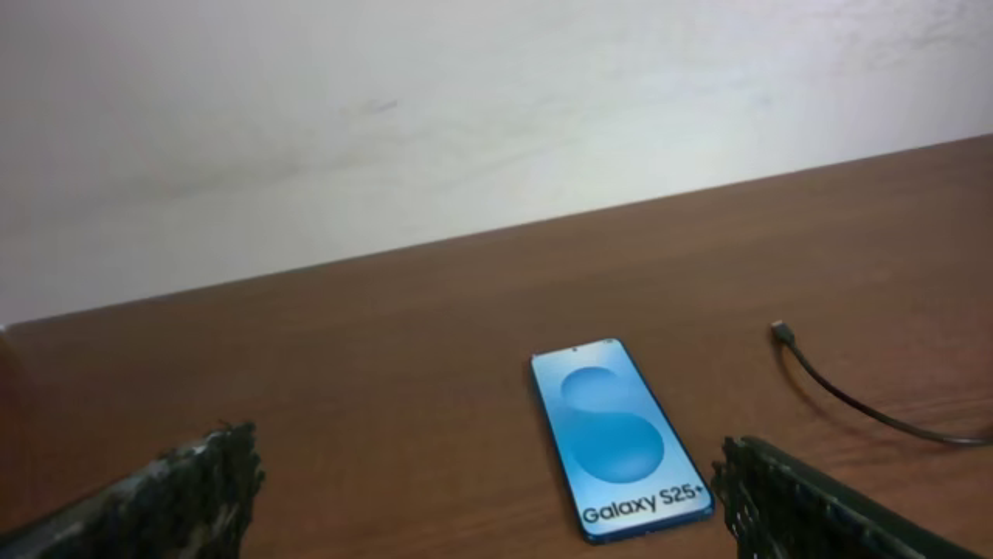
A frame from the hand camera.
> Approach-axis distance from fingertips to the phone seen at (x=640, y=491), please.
13.1 centimetres
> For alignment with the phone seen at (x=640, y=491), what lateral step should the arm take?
8.1 centimetres right
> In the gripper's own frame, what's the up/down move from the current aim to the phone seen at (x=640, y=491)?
15.9 centimetres down
